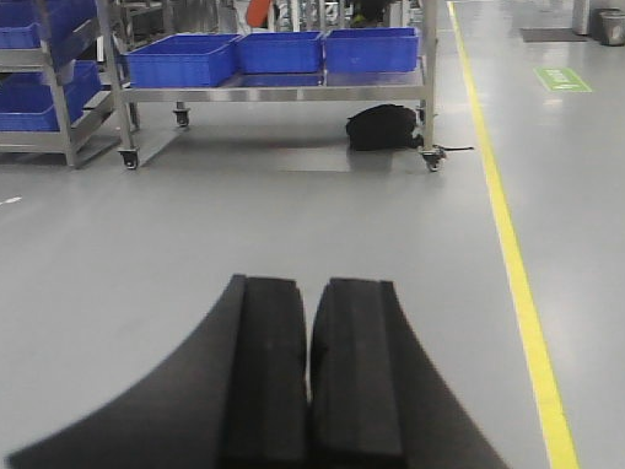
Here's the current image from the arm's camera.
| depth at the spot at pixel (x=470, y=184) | 244.2 cm |
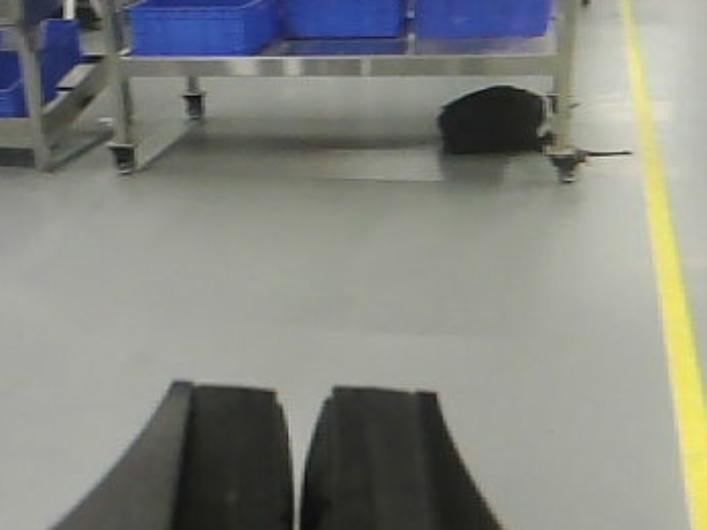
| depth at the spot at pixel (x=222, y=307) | 224.6 cm |
